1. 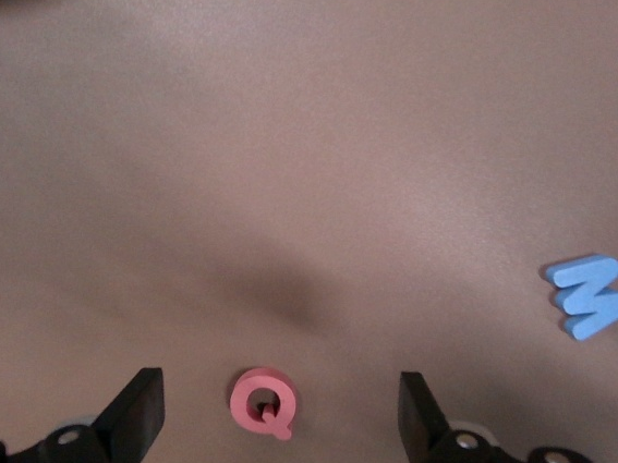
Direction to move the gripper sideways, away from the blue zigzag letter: left.
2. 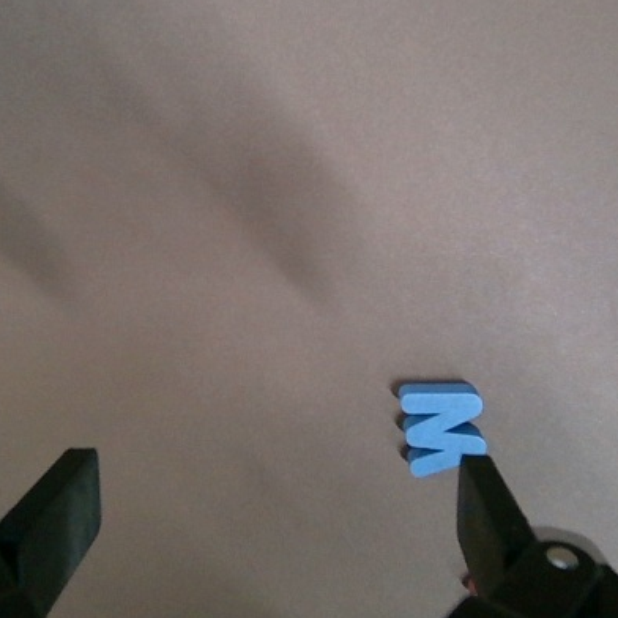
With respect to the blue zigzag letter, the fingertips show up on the left side of the frame.
